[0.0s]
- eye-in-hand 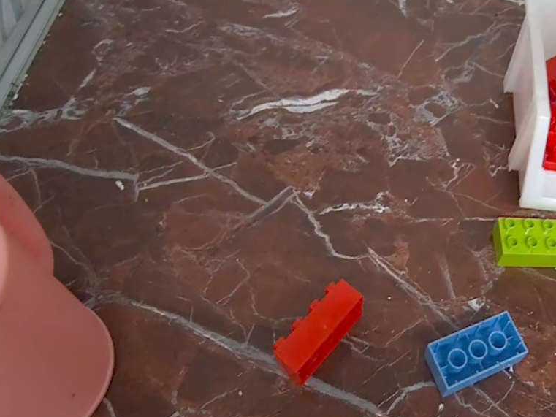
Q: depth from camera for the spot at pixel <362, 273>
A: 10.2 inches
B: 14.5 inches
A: B
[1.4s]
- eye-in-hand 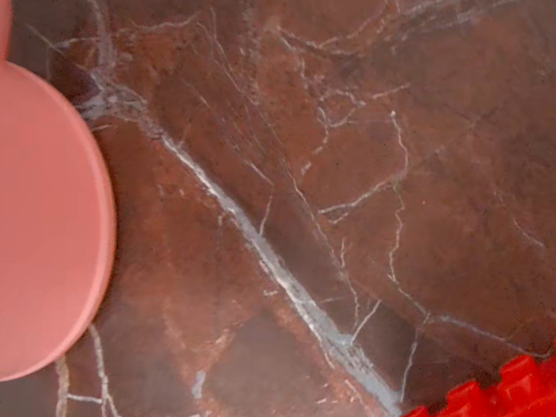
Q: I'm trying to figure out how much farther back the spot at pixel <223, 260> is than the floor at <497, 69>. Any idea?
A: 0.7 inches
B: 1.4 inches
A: B
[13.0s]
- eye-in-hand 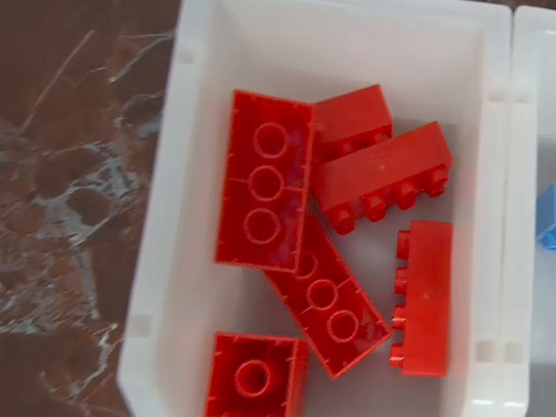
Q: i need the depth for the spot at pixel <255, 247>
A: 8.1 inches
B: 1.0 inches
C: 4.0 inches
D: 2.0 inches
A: A
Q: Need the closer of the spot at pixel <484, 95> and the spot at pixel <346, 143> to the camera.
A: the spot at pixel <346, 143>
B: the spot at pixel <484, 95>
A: B
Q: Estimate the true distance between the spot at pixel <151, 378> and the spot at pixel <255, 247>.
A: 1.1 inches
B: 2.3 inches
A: B
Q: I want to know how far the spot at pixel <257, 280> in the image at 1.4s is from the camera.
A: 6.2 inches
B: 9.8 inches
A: A
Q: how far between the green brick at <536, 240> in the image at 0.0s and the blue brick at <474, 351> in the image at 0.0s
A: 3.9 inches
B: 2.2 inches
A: A
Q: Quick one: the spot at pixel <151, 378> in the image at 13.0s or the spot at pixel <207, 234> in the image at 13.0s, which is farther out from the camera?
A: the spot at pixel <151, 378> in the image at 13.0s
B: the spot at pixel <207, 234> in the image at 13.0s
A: B
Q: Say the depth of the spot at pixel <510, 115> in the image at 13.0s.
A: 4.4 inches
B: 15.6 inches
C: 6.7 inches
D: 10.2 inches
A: C
